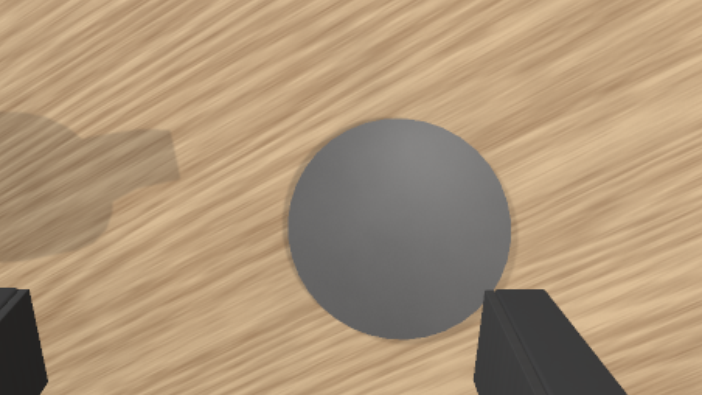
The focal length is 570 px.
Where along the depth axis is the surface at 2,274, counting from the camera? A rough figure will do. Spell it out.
Twenty-seven centimetres.
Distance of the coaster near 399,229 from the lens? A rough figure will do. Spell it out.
Twenty-four centimetres.
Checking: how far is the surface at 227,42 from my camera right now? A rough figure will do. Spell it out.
Twenty-five centimetres.
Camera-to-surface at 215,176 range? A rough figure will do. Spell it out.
Twenty-five centimetres.
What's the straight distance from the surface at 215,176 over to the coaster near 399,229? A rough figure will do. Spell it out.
Nine centimetres.
